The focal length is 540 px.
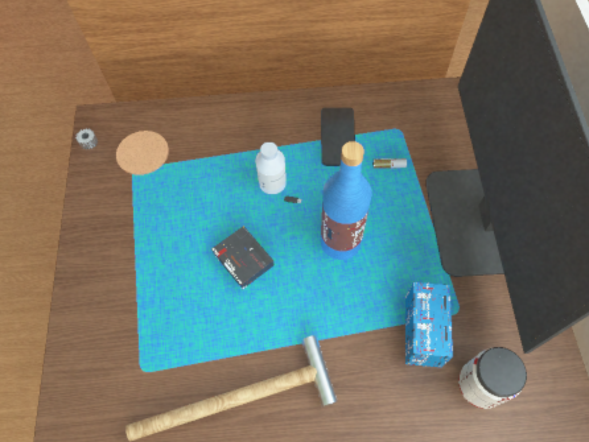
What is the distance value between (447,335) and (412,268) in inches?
6.56

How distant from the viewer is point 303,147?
3.620ft

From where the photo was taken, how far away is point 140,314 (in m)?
0.955

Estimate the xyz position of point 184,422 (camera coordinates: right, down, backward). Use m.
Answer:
(-0.171, 0.314, -0.860)

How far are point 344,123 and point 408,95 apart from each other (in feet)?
0.539

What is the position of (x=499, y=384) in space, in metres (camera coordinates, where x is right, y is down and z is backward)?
(0.297, 0.236, -0.781)

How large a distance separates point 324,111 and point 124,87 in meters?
0.615

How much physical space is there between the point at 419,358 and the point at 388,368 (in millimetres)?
67

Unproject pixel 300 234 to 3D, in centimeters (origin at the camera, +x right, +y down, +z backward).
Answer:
(1.2, 2.4, -101.7)

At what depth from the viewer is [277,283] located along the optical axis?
0.975 metres

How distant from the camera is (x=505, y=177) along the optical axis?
2.829 ft

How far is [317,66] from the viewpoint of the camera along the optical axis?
1433 mm

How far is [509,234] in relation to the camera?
862 mm

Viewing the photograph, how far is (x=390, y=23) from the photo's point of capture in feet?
4.315

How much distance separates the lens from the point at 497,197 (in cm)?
90.1

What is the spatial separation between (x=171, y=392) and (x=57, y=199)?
1.196 metres

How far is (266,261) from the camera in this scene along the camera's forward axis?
0.966 metres
